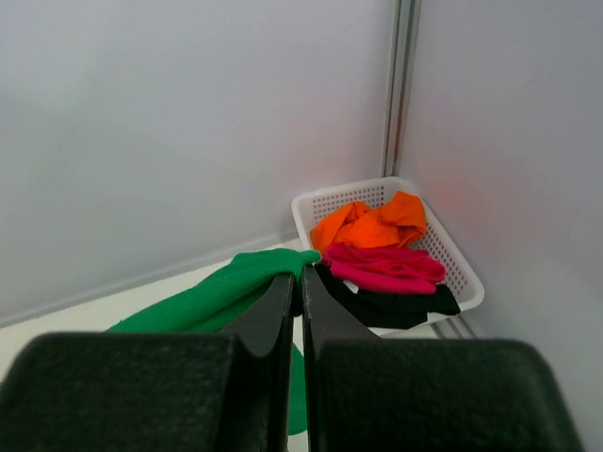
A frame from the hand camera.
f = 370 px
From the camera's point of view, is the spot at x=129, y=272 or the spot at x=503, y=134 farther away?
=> Looks like the spot at x=129, y=272.
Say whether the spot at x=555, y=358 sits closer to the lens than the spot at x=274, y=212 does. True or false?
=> true
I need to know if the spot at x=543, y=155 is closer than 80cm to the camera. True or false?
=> true
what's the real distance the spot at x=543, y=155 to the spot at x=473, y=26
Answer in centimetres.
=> Approximately 20.0cm.
